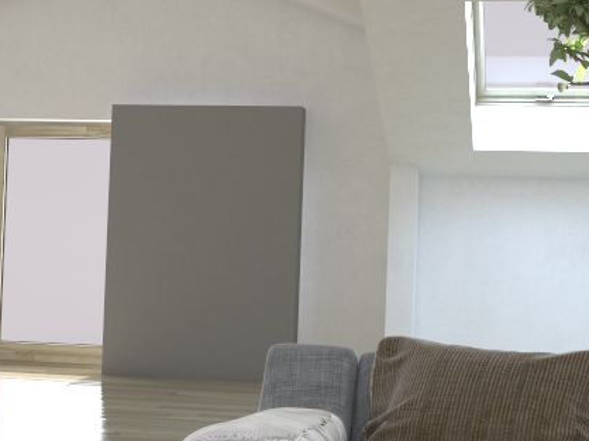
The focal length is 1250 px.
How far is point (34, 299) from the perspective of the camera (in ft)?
36.1

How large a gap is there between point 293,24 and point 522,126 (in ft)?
8.14

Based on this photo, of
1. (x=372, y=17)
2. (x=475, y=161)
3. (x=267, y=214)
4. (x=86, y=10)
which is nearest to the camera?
(x=372, y=17)

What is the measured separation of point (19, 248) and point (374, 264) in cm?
320

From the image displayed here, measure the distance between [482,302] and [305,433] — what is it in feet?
23.7

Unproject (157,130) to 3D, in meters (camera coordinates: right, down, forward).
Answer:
(-1.14, -0.74, 10.34)

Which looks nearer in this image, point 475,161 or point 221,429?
point 221,429

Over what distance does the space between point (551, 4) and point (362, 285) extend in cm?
724

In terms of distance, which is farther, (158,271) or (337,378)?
(158,271)

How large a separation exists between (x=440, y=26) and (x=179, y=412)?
2.83 m

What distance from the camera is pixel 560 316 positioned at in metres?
9.15

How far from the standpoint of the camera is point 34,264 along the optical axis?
1103 centimetres

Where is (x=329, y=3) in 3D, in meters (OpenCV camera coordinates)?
(0.27, -1.68, 9.74)

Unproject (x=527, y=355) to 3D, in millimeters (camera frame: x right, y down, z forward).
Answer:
(486, 283, 2608)

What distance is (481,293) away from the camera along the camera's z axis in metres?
9.26

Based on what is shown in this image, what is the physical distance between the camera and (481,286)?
927 centimetres

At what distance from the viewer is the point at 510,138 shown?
350 inches

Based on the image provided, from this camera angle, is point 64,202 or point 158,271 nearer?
point 158,271

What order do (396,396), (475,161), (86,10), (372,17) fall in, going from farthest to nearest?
1. (86,10)
2. (475,161)
3. (372,17)
4. (396,396)

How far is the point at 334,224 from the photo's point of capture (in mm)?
10347

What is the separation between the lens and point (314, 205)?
409 inches

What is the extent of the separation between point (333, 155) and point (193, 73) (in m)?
1.40

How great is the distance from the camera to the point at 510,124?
8.90 m
